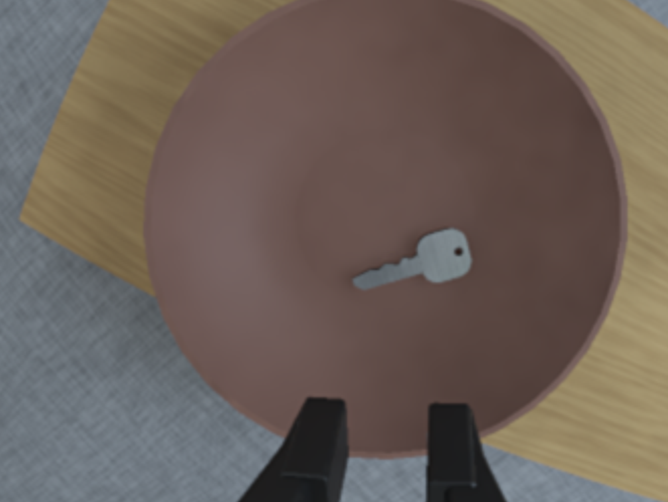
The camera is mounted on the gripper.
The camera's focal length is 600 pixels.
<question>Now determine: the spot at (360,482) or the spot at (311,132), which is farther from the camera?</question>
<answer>The spot at (360,482) sits farther back.</answer>
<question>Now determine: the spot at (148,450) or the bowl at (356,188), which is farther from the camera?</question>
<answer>The spot at (148,450) sits farther back.</answer>
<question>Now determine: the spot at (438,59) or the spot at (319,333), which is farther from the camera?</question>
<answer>The spot at (319,333) sits farther back.</answer>
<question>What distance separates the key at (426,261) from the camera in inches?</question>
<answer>Somewhere near 9.6in.</answer>
